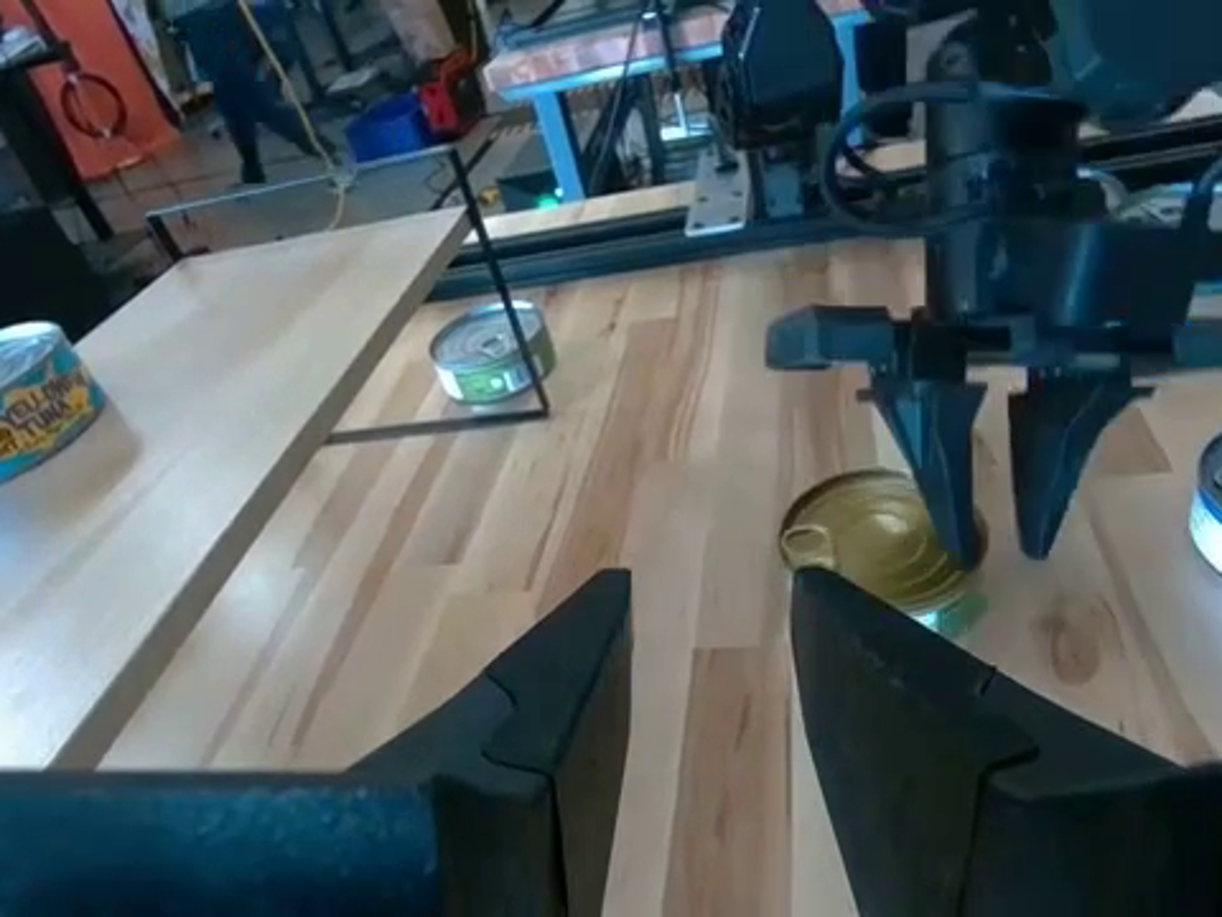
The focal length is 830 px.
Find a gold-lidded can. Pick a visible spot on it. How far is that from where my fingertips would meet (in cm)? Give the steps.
Where the fingertips would meet: at (723, 610), depth ≈ 11.0 cm
Gold-lidded can: at (879, 543), depth ≈ 35.4 cm
Ahead = object depth − fingertip depth = 35.4 − 11.0 = 24.4 cm
Right of the fingertips ≈ 9.0 cm
Down from the fingertips ≈ 1.4 cm
Straight-line distance = √(ahead² + right² + down²) = √(24.4² + 9.0² + 1.4²) = 26.0 cm
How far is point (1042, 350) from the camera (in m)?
0.300
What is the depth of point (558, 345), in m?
0.617
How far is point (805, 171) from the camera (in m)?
0.631
